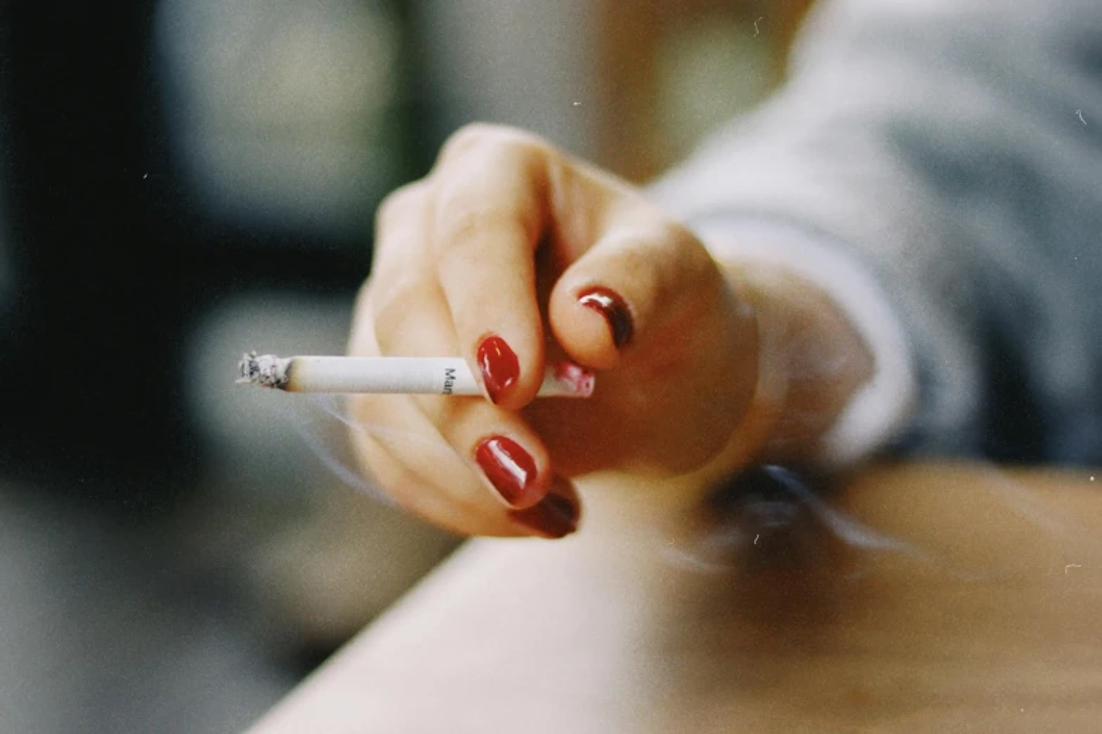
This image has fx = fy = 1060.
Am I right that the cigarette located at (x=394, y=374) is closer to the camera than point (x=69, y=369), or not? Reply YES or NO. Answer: YES
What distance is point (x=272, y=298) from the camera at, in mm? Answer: Approximately 302 millimeters
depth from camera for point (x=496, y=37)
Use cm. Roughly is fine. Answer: Approximately 34 centimeters
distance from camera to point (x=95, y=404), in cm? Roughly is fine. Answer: Approximately 29 centimeters
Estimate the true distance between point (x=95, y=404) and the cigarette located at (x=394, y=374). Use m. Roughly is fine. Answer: Approximately 0.11 meters
